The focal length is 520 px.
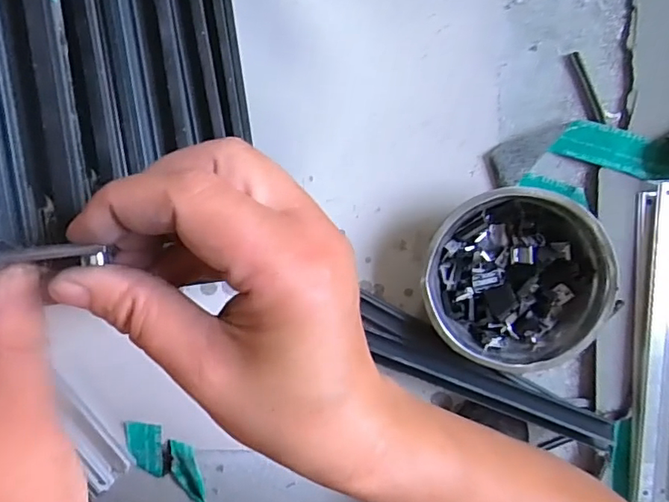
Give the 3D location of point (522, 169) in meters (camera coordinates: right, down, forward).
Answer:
(0.196, -0.085, 0.544)

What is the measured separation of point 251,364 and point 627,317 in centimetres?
51.2

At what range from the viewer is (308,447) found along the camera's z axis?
175 mm

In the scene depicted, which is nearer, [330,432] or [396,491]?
[330,432]

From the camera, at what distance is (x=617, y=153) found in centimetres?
54.1

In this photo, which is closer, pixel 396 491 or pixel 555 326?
pixel 396 491

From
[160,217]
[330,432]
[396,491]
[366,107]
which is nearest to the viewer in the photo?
[160,217]

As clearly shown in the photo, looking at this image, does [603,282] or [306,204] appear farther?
[603,282]

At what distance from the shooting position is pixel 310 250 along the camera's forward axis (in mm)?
158

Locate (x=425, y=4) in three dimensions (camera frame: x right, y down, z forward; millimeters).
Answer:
(97, -260, 552)

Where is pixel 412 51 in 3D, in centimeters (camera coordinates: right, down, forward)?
(8.4, -21.4, 56.2)

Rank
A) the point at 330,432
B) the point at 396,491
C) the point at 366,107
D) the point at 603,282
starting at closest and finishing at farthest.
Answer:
the point at 330,432 → the point at 396,491 → the point at 603,282 → the point at 366,107

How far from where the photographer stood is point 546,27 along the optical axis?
1.789ft

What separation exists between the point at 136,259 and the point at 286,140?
0.409 metres

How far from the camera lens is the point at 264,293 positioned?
153 mm

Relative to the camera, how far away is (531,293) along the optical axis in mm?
550

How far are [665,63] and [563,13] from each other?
0.119m

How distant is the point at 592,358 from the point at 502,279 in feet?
0.427

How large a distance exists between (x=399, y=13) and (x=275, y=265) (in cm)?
48.5

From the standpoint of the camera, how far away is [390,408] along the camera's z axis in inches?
7.87

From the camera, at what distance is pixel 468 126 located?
565mm

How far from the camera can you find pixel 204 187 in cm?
15.4

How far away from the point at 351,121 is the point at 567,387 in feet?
1.230
